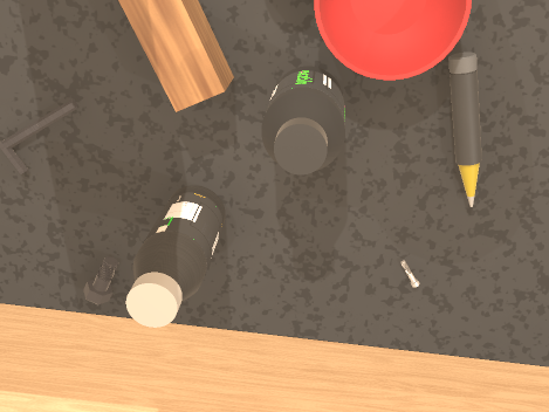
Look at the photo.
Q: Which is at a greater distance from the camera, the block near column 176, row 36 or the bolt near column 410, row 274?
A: Of the pair the block near column 176, row 36 and the bolt near column 410, row 274, the one farther out is the bolt.
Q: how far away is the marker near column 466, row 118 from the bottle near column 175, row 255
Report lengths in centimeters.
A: A string stretched from the bottle near column 175, row 255 to the marker near column 466, row 118 would measure 21.3 centimetres.
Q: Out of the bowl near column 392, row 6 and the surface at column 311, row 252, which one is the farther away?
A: For the bowl near column 392, row 6 versus the surface at column 311, row 252, the deeper object is the surface at column 311, row 252.
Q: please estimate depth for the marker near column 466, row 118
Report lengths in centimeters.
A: The picture puts the marker near column 466, row 118 at a depth of 44.7 centimetres.
